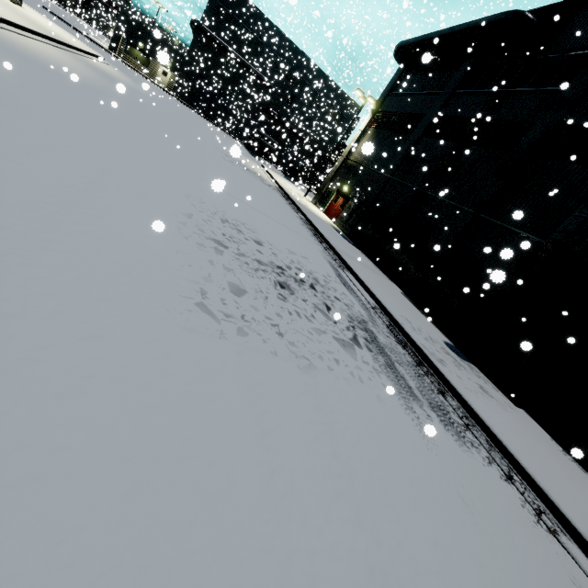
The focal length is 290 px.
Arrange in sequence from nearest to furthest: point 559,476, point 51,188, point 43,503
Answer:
point 43,503 → point 51,188 → point 559,476

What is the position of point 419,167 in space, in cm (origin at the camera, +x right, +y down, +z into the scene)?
(779, -785, 1827)

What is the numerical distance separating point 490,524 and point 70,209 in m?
7.36

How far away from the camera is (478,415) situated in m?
6.63

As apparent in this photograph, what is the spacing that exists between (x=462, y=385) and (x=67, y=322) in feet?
28.0

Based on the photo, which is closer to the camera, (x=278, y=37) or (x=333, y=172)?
(x=333, y=172)

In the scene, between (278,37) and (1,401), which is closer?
(1,401)

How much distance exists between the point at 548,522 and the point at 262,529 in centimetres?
555

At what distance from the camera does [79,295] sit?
3100mm

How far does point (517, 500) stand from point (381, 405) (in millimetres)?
2886

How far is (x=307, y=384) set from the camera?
420 cm

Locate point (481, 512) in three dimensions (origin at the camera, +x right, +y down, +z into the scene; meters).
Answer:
(2.66, 3.08, 4.16)

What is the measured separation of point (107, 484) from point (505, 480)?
21.3ft

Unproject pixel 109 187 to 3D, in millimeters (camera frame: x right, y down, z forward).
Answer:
(-3515, -2025, 5609)

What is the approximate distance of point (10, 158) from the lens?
443 centimetres

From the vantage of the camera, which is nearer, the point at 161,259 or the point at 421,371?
the point at 161,259

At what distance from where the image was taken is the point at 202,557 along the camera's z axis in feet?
6.30

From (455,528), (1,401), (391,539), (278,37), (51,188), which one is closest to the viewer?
(1,401)

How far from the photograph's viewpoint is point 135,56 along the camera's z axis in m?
38.7

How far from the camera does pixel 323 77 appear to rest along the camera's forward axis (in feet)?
148

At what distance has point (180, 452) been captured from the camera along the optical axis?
2391 millimetres

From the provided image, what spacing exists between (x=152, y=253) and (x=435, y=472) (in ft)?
17.5

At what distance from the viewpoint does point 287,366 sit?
4250 mm
